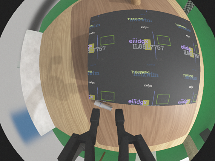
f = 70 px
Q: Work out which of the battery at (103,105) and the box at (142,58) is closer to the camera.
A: The box.
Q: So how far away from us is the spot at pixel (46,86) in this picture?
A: 32.2 cm.
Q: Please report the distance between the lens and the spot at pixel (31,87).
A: 28.0 cm.
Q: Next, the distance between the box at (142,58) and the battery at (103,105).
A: 15.3 cm.
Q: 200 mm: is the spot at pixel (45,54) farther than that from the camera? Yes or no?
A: Yes.
